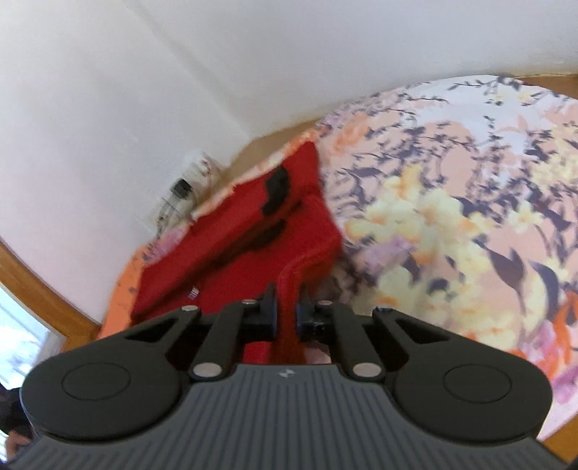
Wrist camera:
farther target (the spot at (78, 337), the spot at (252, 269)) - The spot at (78, 337)
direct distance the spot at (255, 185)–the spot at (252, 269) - 213 mm
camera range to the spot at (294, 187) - 337 mm
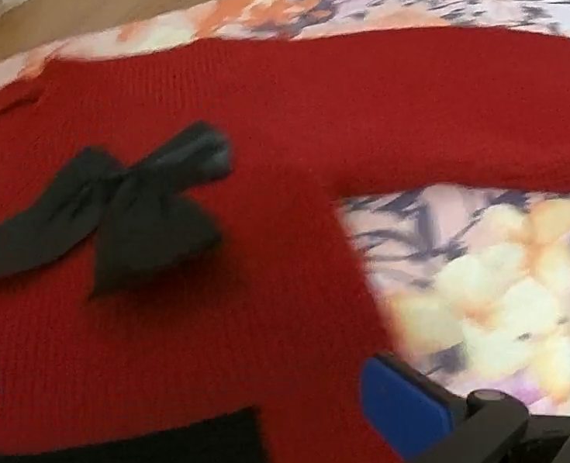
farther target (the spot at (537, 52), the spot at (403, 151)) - The spot at (537, 52)
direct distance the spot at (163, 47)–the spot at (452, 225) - 316 mm
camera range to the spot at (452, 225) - 293 mm
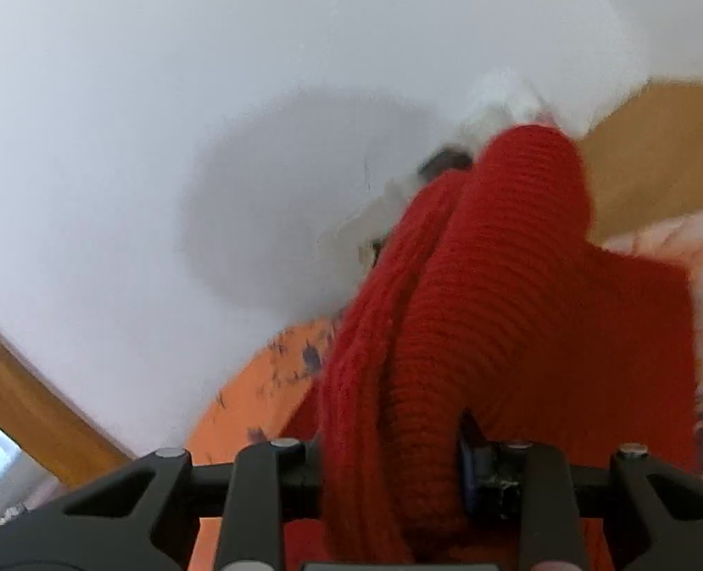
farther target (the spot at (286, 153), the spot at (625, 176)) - The spot at (286, 153)
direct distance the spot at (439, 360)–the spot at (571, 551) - 60 mm
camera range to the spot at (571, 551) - 58 mm
